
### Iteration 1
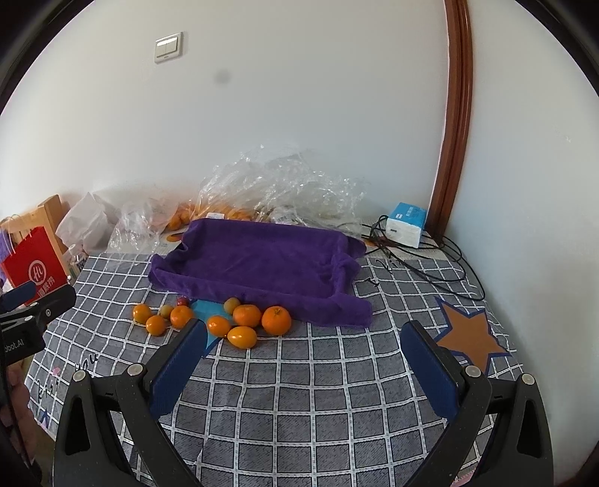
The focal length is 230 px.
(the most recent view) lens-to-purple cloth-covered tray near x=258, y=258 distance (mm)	454
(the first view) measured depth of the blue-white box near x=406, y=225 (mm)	501

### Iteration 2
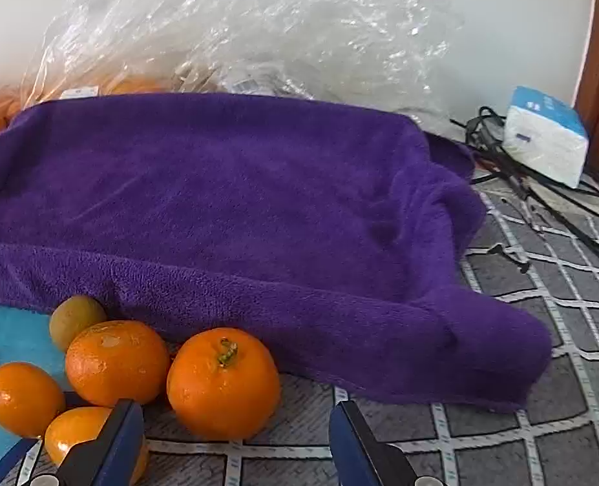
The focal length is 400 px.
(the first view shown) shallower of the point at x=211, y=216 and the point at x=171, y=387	point at x=171, y=387

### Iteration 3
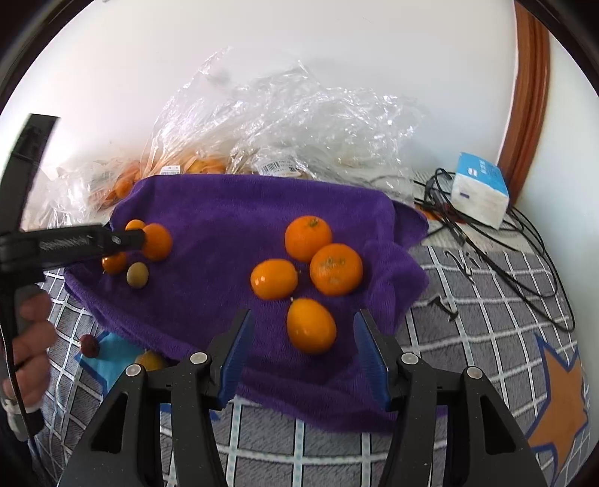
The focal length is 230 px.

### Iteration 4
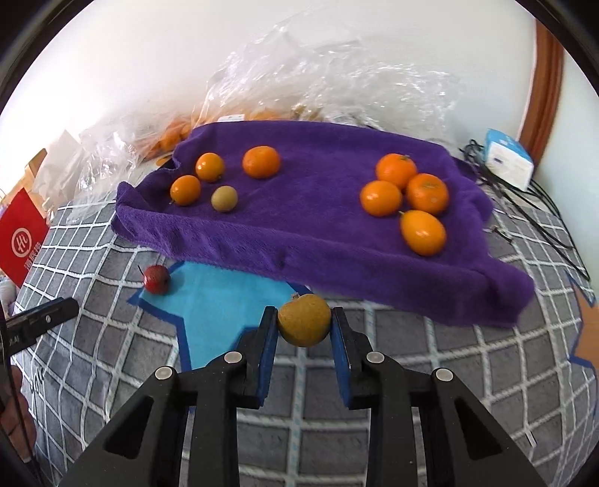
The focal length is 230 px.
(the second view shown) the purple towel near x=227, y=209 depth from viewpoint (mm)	240

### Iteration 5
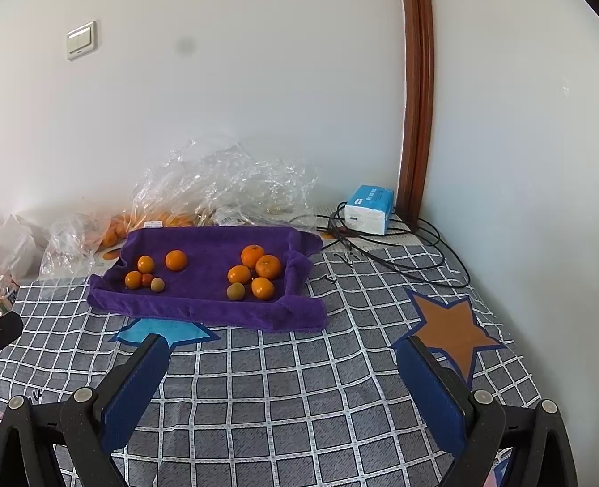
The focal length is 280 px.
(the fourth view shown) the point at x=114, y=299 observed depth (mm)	152
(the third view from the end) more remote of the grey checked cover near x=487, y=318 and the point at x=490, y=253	point at x=490, y=253
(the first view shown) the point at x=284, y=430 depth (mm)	203
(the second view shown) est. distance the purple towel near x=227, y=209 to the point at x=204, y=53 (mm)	221
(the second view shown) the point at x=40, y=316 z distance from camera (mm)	171
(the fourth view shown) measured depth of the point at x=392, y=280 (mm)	133
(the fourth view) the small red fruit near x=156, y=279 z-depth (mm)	148
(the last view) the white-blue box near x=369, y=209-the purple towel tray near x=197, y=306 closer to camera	purple towel tray
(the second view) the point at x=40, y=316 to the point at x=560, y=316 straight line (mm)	281
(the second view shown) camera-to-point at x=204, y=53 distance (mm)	366
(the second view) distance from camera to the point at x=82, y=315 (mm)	150
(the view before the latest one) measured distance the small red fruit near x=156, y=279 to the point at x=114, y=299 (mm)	62
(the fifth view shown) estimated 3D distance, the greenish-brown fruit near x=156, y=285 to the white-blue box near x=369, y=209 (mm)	429
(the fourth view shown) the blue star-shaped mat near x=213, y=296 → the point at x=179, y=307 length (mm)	29
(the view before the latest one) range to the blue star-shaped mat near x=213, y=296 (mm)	157
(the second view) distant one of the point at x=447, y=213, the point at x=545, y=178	point at x=545, y=178
